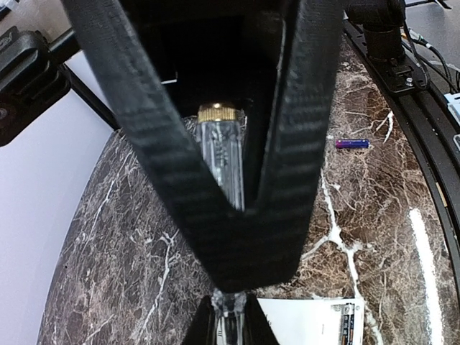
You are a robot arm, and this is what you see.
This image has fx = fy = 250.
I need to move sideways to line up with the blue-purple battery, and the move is 14 centimeters right.
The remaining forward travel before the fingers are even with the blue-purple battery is 21 centimeters.
